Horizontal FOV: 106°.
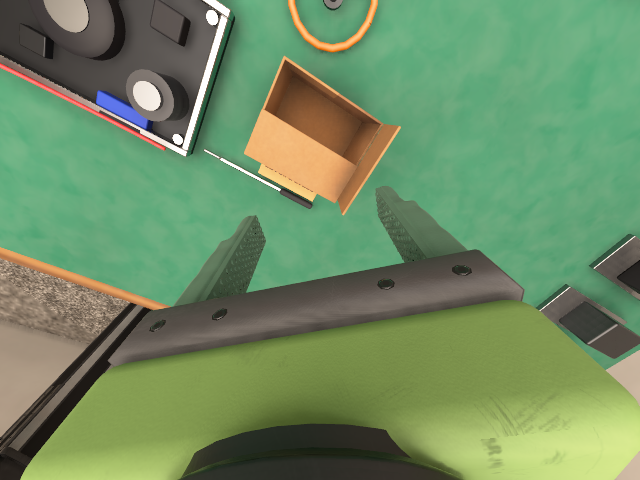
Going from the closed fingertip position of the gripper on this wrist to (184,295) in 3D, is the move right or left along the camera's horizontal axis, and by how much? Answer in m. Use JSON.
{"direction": "left", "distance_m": 0.058}

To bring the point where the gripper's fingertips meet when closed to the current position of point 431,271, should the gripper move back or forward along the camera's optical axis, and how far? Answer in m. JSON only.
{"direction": "back", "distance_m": 0.116}

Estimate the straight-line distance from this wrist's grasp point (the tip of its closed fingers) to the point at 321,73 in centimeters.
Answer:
32.0

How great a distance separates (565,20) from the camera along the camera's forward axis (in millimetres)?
365

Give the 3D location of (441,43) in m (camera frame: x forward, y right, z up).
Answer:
(0.373, 0.189, 0.305)

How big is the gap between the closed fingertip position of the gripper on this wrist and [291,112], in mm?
302

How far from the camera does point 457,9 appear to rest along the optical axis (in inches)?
14.00

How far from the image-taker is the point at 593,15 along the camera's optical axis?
1.193ft

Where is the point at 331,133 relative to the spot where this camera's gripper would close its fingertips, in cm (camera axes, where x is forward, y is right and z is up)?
(24.0, 2.2, 17.0)

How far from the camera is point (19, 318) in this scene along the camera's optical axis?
1.60 m

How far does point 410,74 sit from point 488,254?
422 mm

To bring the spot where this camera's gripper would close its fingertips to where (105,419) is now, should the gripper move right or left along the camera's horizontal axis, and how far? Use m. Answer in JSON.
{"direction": "left", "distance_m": 0.043}

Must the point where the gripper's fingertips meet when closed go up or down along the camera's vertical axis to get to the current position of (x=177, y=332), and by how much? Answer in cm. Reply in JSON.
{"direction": "down", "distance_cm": 4.5}

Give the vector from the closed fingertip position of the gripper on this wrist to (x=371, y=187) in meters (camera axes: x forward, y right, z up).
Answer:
(0.290, 0.103, 0.085)

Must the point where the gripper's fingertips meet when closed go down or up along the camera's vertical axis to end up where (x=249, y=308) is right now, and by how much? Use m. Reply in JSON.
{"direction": "down", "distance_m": 0.039}

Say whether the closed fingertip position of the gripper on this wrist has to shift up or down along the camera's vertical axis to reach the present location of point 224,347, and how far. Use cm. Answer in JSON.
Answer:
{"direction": "down", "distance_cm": 4.6}

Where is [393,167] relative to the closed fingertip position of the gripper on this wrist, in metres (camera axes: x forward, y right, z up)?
(0.274, 0.142, 0.120)

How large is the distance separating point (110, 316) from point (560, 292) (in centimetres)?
229.1

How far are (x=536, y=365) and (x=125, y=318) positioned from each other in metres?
1.39

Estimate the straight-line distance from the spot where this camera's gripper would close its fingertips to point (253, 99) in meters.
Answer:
0.32
